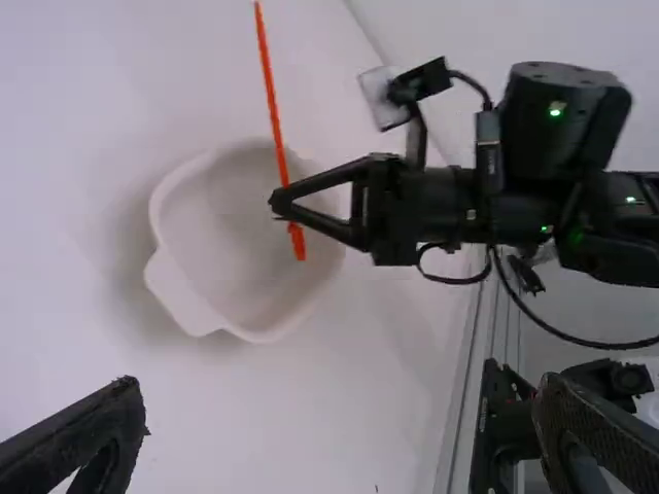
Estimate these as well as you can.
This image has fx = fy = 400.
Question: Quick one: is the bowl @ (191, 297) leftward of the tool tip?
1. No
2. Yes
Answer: 2. Yes

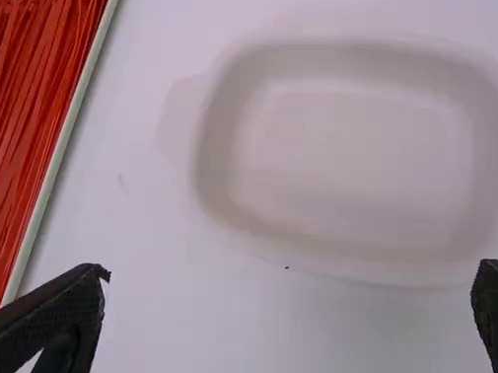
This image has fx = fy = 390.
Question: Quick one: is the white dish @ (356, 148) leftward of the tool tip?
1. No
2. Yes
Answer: 1. No

